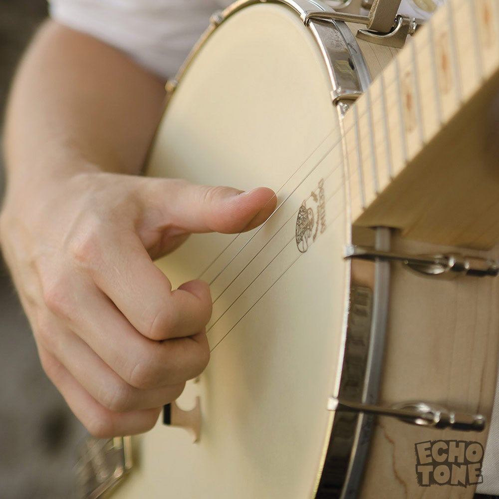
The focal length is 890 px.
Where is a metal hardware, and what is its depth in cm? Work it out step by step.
Position in the image: (415, 414)
Edge pixels: (327, 402), (486, 423)
Apparent size = √((486 - 327)² + (423 - 402)²) = 160 px
Physical size ≈ 8.5 cm
Distance from the camera = focal length × physical size / apparent size = 890 × 8.5 / 160 = 47.3 cm
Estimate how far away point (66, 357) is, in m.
0.652
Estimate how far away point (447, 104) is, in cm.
41.5
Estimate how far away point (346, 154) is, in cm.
49.5
